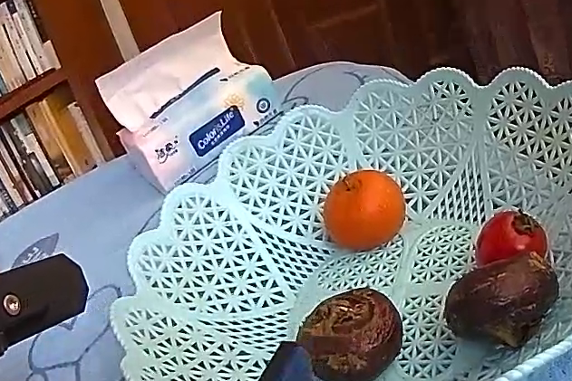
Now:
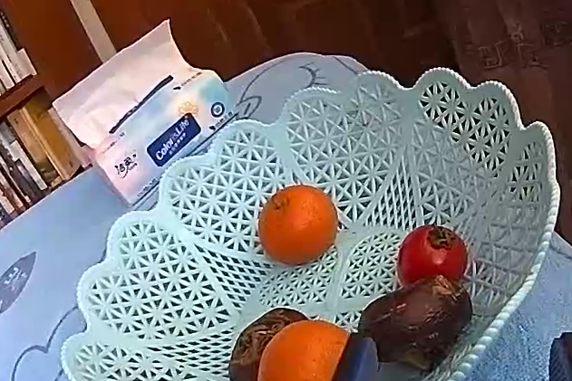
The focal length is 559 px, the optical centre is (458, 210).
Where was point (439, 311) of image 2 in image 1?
[536, 283]
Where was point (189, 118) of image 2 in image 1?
[234, 110]
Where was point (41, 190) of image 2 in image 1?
[52, 185]
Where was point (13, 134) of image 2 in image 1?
[29, 126]
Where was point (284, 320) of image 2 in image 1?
[358, 297]
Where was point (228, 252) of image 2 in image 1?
[286, 235]
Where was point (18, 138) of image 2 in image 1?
[35, 130]
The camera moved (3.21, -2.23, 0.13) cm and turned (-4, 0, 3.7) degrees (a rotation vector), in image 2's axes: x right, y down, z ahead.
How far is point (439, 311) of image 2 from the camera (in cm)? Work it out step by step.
Same point in image 1: (536, 283)
Lens distortion: small
With the camera's turn undone = (536, 283) rotated by (4, 0, -3.7) degrees = (539, 238)
Parallax in x = 539 - 439 = 100 px
Pixels from centre = 539 - 458 = 81 px
Depth = (focal length * move right - pixels from centre * move ahead) / parallax = (559 * 3.21 - 81 * 0.13) / 100 = (1794.39 - 10.53) / 100 = 1783.86 / 100 = 17.8 cm
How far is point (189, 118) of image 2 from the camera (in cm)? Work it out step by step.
Same point in image 1: (234, 110)
Lens distortion: too large to triangulate
Depth by eye: about 41.2 cm
